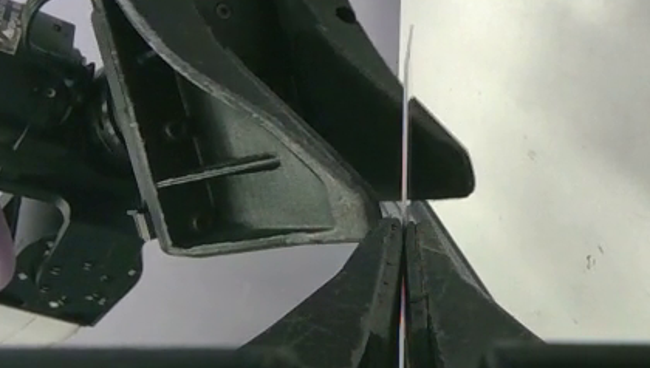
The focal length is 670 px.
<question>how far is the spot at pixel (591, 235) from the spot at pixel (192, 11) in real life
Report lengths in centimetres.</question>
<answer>25.6 cm</answer>
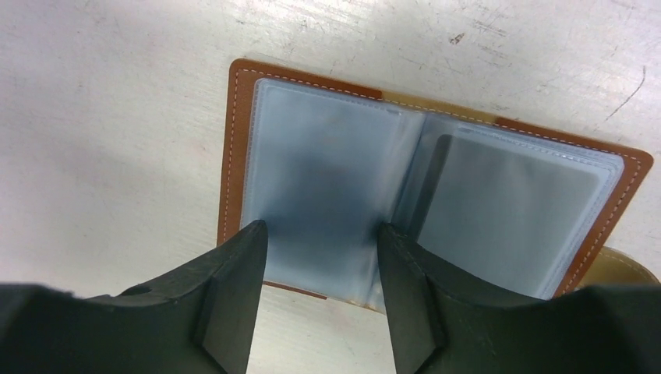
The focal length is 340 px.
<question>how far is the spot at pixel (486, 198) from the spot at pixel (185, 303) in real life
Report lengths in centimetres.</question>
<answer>11.5 cm</answer>
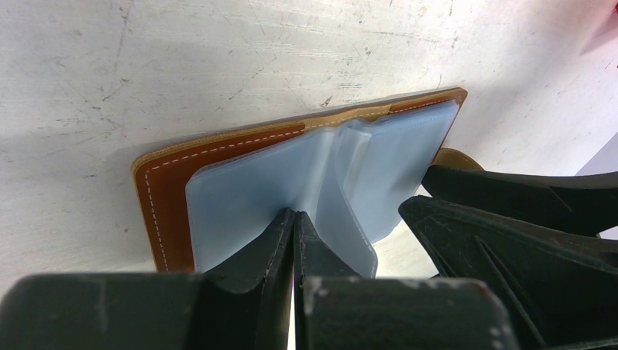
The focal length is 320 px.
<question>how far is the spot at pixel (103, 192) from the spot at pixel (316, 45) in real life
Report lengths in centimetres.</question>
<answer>7.8 cm</answer>
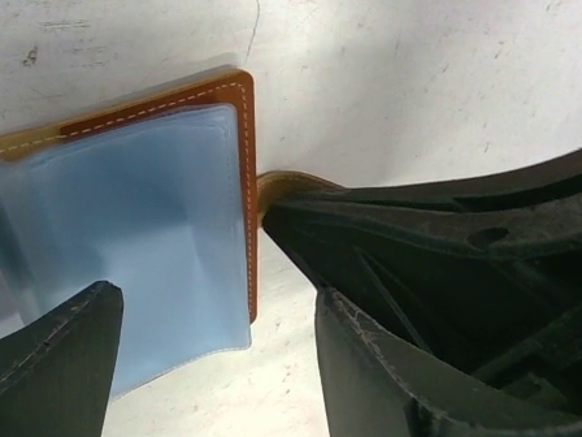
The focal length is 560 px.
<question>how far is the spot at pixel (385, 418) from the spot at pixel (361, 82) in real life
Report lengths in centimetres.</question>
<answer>14.9 cm</answer>
